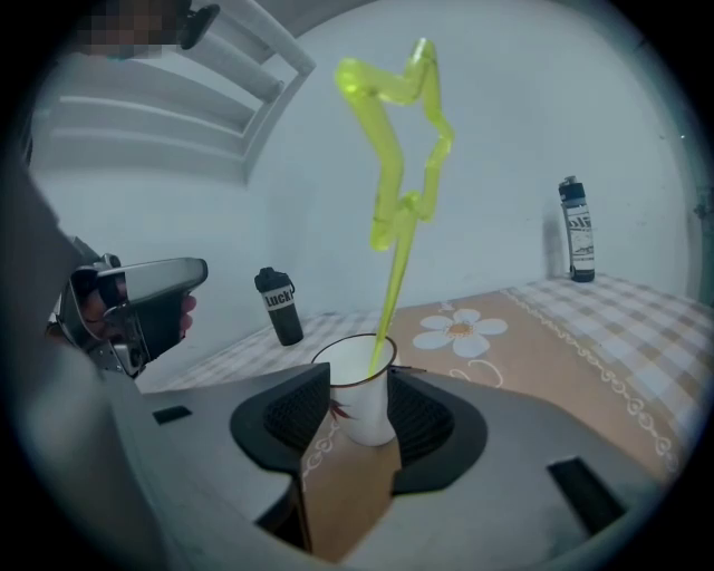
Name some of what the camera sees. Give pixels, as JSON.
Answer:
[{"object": "white cup", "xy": [363, 407]}, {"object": "star stick", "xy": [394, 286]}]

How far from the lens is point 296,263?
646mm

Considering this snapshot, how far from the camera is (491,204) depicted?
367mm

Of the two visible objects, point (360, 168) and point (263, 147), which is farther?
point (263, 147)

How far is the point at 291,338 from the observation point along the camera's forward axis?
1.420 ft

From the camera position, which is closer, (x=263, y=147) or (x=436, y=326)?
(x=436, y=326)

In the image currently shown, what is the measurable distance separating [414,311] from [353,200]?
39.1 cm

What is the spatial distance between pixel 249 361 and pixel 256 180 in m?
0.773

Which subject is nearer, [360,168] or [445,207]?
[445,207]

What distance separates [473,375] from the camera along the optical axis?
0.175 m

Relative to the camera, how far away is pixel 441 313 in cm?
38.0

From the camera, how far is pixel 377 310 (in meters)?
0.539

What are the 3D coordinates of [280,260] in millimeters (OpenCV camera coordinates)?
(-327, -97, 676)

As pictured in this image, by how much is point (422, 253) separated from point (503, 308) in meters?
0.256

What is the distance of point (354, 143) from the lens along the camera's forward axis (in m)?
0.465

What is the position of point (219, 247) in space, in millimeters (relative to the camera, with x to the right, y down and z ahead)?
(-561, -147, 563)

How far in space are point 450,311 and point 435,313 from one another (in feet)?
0.118

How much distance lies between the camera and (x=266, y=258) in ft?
2.330
